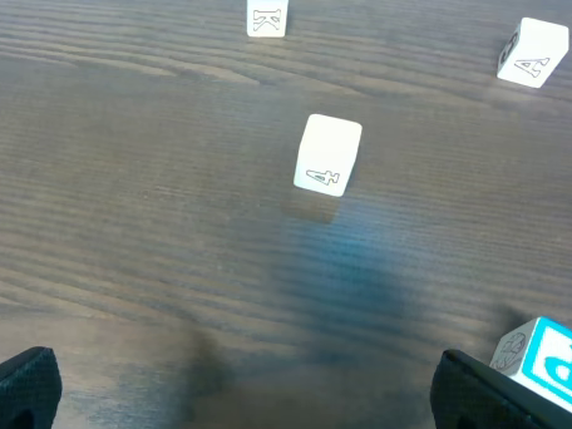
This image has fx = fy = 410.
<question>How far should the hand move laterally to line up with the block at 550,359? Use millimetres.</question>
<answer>Right: 120 millimetres</answer>
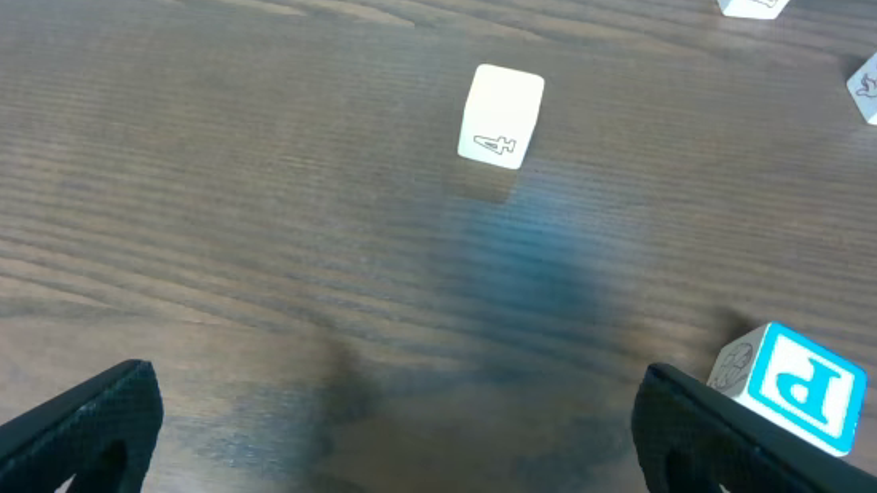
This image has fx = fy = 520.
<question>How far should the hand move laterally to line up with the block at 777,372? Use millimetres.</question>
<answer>Right: 119 millimetres</answer>
